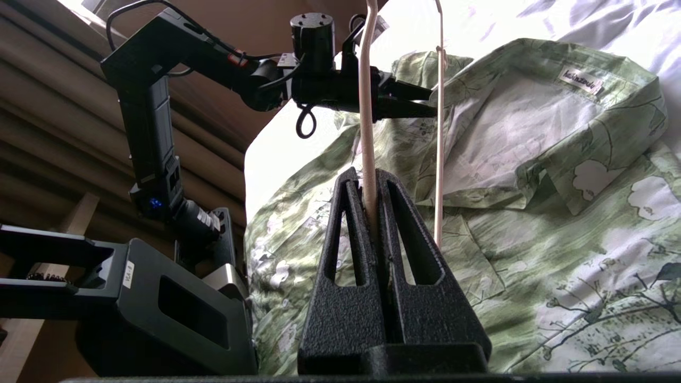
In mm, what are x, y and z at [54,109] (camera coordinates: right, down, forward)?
(-968, -281, 1140)

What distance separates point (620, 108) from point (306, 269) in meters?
0.41

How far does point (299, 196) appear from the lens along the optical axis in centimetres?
62.6

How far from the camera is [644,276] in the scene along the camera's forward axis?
0.810 feet

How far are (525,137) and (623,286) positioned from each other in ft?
0.61

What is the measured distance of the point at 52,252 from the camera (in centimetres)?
39.2

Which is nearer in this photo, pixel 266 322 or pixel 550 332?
pixel 550 332

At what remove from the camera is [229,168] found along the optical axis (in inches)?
61.32

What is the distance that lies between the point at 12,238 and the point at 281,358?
33.9cm

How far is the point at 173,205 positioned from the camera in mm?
693

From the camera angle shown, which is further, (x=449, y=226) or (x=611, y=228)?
(x=449, y=226)

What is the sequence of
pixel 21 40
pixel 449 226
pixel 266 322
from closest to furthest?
pixel 449 226, pixel 266 322, pixel 21 40

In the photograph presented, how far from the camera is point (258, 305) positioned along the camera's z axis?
0.56 metres

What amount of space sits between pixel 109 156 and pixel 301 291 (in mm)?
1179

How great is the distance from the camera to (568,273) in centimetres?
28.5

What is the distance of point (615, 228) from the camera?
0.28 meters

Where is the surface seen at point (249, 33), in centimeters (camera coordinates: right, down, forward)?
(-37.5, -64.5, 137.9)

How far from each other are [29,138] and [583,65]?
162.0 centimetres

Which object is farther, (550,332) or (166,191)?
(166,191)

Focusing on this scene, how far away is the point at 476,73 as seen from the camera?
1.451 feet

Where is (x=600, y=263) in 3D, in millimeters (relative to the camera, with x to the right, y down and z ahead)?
(209, 57, 273)

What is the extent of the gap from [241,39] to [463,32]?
1072 millimetres

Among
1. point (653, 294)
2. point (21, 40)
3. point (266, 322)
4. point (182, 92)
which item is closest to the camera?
point (653, 294)
